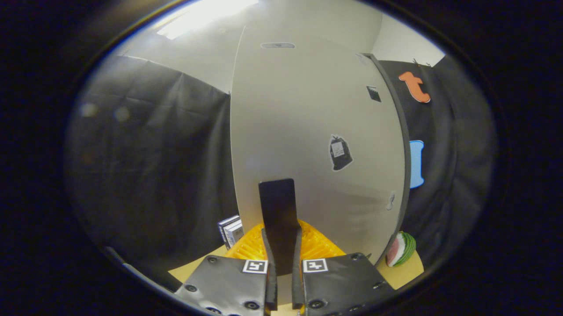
point column 328, row 226 z-depth: 5.9 inches
which nearer the white shoe cabinet door seen at column 307, row 131 vs the flat black handle seen at column 277, row 199: the flat black handle
estimated 3D distance, the flat black handle seen at column 277, row 199 to the white shoe cabinet door seen at column 307, row 131: 3.4 inches
depth to point column 375, row 97: 6.4 inches
estimated depth of point column 290, row 76: 5.7 inches
depth reading for point column 330, row 201: 5.9 inches
point column 330, row 201 to point column 328, row 226 dist: 1.5 inches
